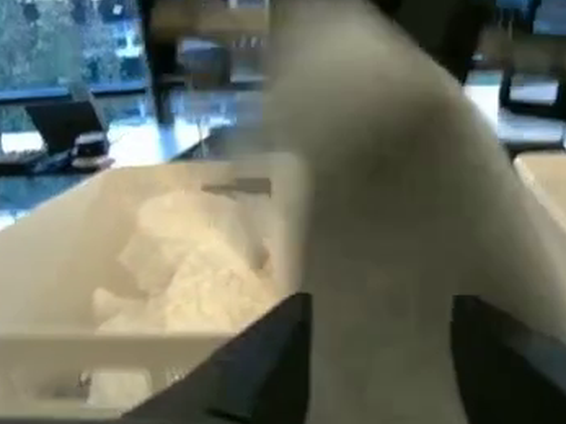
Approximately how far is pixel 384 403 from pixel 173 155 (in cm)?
209.0

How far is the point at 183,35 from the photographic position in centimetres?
21.3

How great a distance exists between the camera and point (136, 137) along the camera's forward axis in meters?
2.427

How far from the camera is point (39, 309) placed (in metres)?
0.467

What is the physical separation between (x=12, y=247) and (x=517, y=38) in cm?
40.8

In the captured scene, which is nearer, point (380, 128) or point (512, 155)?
point (380, 128)

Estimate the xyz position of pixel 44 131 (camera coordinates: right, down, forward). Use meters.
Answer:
(-0.963, -0.326, 2.216)

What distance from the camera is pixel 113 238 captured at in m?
0.596

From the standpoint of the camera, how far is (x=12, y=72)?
3.527 m

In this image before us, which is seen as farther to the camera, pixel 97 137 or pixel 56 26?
pixel 56 26

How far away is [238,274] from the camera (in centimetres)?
46.5

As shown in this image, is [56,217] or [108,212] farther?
[108,212]

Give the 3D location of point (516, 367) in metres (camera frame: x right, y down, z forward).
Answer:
(0.033, 0.022, 0.071)

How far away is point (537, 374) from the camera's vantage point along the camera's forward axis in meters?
0.066

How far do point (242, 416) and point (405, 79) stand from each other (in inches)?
3.20

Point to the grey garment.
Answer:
(397, 175)

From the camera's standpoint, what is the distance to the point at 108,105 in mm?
3549

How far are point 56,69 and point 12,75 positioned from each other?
29.3cm
